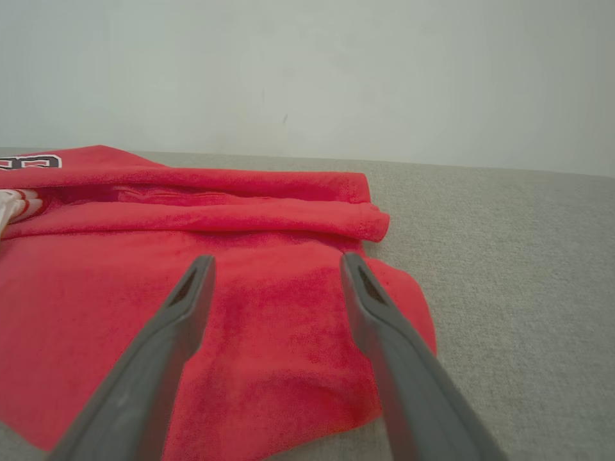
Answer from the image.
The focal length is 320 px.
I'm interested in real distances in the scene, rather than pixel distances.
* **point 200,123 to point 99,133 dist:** 19.8 centimeters
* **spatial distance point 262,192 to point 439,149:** 36.9 centimeters
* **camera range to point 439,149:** 50.7 centimeters
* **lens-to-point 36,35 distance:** 47.2 centimeters
